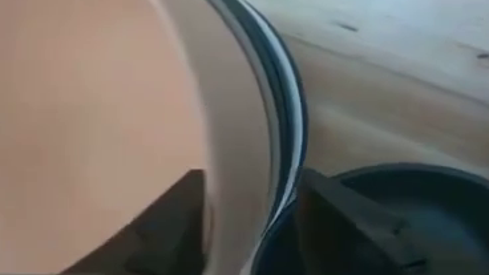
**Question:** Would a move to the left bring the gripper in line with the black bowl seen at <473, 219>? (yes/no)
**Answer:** no

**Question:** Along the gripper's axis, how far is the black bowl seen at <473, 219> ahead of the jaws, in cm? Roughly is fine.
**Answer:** The black bowl seen at <473, 219> is 10 cm ahead.

